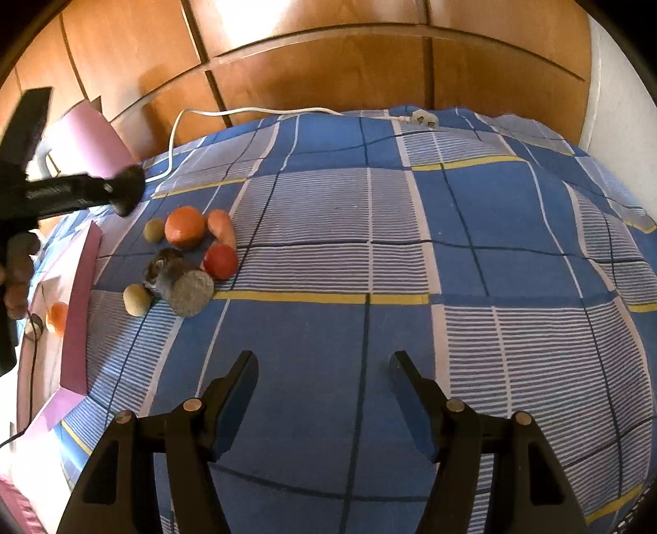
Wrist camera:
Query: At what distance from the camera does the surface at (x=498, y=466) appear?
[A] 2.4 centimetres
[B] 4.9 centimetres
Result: [B] 4.9 centimetres
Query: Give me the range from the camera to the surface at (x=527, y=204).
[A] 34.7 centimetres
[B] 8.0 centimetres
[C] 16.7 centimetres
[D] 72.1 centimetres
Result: [C] 16.7 centimetres
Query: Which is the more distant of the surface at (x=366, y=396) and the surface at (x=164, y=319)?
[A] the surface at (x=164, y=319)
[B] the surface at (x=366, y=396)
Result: [A] the surface at (x=164, y=319)
